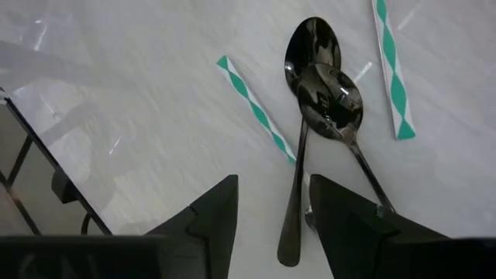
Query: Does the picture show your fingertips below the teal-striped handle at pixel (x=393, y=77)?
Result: Yes.
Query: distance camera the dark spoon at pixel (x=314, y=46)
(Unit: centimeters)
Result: 16.4 cm.
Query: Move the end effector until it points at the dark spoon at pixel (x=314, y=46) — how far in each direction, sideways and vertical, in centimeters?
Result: 3.2 cm to the right, 5.6 cm up.
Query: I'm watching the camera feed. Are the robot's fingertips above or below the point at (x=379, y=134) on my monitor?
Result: Below.
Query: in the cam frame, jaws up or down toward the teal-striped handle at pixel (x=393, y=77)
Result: Up.
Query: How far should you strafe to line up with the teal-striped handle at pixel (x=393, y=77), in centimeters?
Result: 8.3 cm to the right.
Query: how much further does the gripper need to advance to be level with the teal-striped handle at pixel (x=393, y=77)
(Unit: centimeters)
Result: 6.9 cm.
